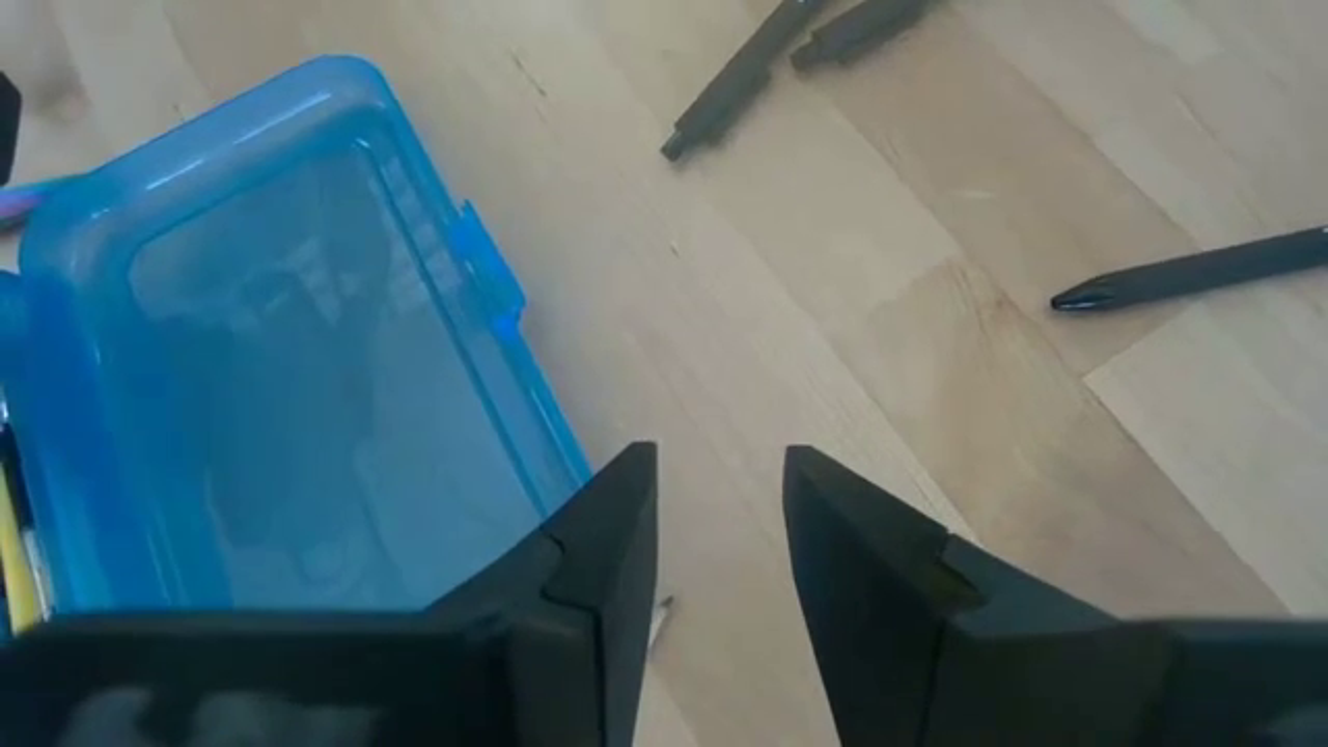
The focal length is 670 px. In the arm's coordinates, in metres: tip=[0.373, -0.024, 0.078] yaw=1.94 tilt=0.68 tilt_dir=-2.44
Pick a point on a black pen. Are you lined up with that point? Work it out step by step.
Black pen: pixel (1279, 256)
Spot straight below the gripper: (779, 520)
Error right in the image ≈ 0.132 m
Error up in the image ≈ 0.065 m
Image right, in the arm's axes = (cos(yaw), sin(yaw)) = (cos(1.94), sin(1.94)) = (-0.361, 0.933)
Image up, in the arm's axes = (-sin(yaw), cos(yaw)) = (-0.933, -0.361)
Move = error right × image right + error up × image up = 0.132 × (-0.361, 0.933) + 0.065 × (-0.933, -0.361) = (-0.108, 0.100) m
Target = tip + move = (0.373, -0.024) + (-0.108, 0.100) = (0.265, 0.076) m
Distance to move = √((-0.108)² + 0.100²) = 0.147 m
Lined up (within 0.02 m)? 0.147 ≥ 0.02, so no
